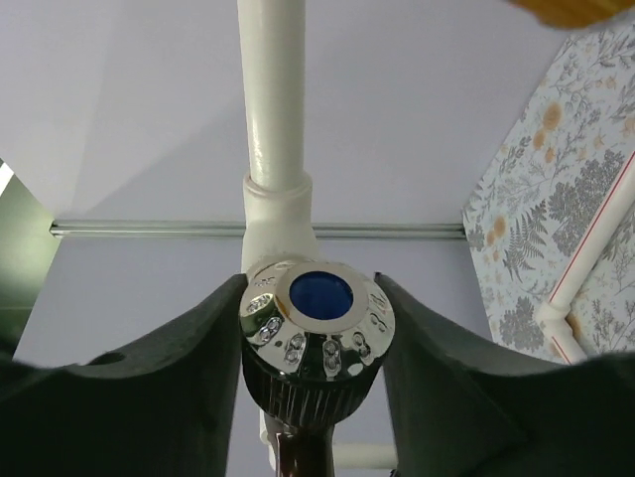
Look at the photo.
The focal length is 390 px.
The lateral correction needed for the pipe at <272, 24> is to the left.
The axial distance from the jaws to the pipe at <272, 24> is 6.4 centimeters.
